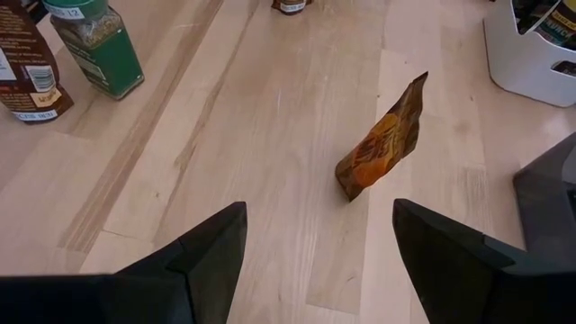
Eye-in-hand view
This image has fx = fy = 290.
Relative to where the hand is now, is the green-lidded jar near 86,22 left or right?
Left
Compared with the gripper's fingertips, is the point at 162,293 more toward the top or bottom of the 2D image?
Bottom
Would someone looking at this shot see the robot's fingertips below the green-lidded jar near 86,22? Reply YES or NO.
YES
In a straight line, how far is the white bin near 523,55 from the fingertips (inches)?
~16.7 inches
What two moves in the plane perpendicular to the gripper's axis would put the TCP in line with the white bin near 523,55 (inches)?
Right: 11.5 inches, up: 2.2 inches
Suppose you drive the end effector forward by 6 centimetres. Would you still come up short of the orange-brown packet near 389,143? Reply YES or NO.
YES
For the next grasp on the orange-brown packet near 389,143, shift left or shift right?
Right
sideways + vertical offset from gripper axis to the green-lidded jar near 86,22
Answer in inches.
Left: 6.9 inches, up: 3.2 inches
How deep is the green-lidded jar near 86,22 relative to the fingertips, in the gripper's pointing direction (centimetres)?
~16.3 centimetres
